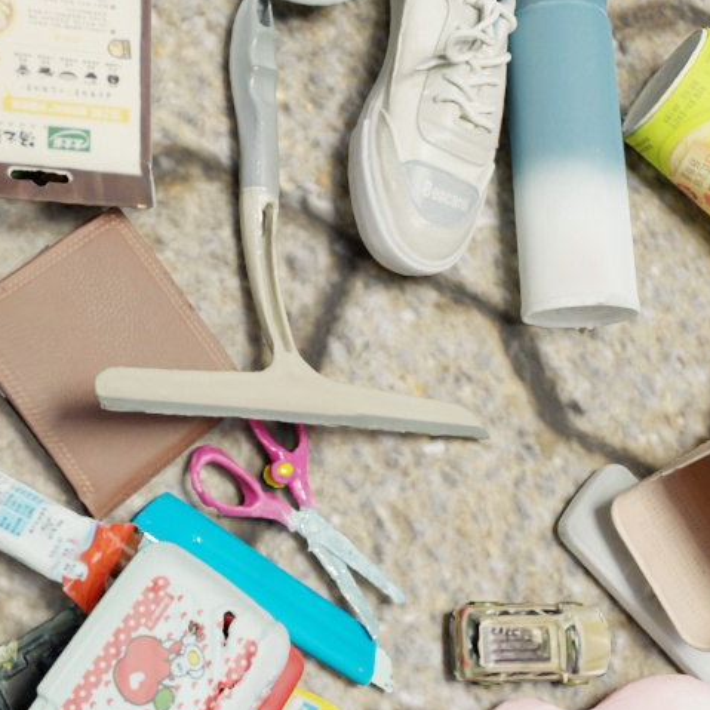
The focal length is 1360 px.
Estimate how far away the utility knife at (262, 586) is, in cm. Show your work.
Edge pixels: (140, 510), (392, 682)
Real size parallel to the image plane ~ 14.9 cm
Size in pixels = sqrt((392 - 140)**2 + (682 - 510)**2) = 305 px
Depth = focal length * real size / size in pixels = 1360 * 14.9 / 305 = 66.4 cm
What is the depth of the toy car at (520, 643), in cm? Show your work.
Edge pixels: (449, 641), (611, 641)
Real size parallel to the image plane ~ 8.3 cm
Size in pixels = 611 - 449 = 162 px
Depth = focal length * real size / size in pixels = 1360 * 8.3 / 162 = 69.7 cm
